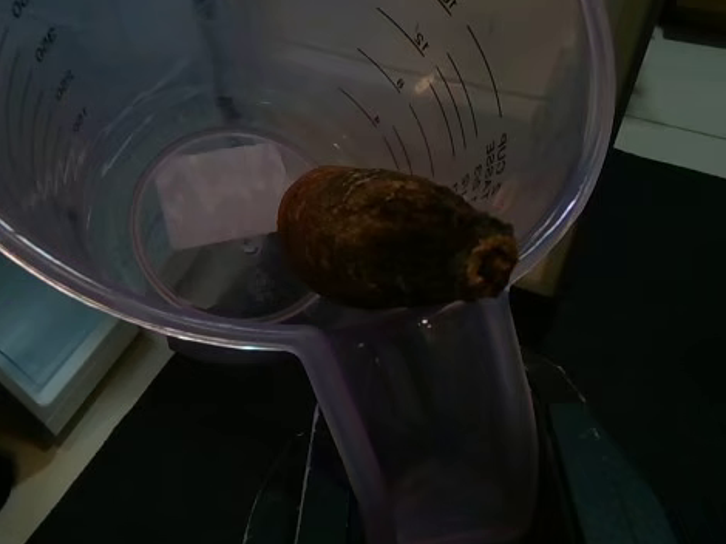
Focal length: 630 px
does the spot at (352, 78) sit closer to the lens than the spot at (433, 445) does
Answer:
No.
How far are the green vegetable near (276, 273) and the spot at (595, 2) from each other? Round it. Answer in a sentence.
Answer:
I can't tell, because I don't see any green vegetable.
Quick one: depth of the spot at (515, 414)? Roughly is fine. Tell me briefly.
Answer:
About 75 mm.
